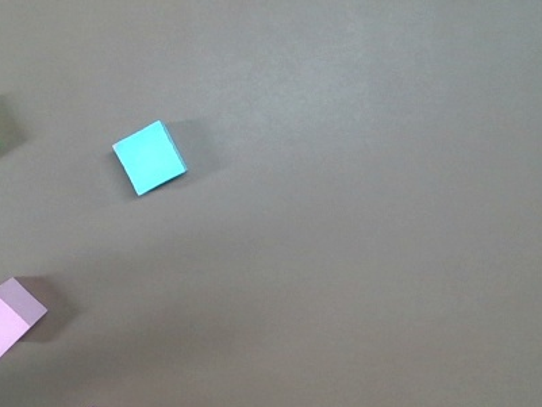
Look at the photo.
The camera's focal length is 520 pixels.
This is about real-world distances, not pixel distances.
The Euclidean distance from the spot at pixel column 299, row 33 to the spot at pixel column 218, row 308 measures three hundred forty millimetres.
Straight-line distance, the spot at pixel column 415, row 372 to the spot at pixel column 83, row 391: four hundred twenty-three millimetres.
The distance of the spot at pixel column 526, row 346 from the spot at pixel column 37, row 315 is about six hundred six millimetres.
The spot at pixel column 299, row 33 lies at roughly six hundred twenty millimetres from the camera.
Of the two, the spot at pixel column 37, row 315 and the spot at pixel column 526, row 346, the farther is the spot at pixel column 526, row 346.
